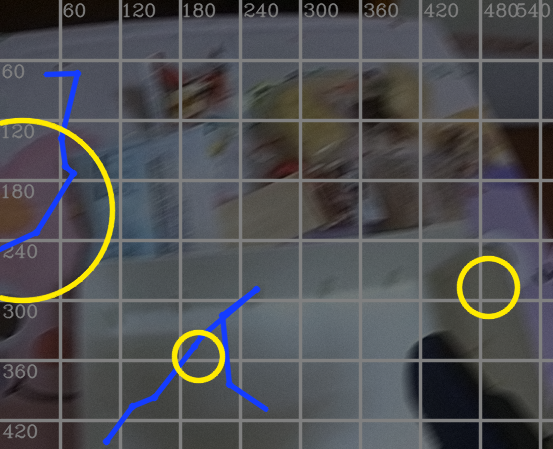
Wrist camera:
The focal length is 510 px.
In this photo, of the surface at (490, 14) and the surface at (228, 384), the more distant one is the surface at (490, 14).
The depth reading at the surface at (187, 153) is 43 cm.
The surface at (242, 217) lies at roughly 43 cm from the camera.
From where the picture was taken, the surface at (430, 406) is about 10 cm away.
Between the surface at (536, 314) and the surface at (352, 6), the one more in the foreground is the surface at (536, 314).
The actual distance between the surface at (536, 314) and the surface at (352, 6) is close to 90 cm.
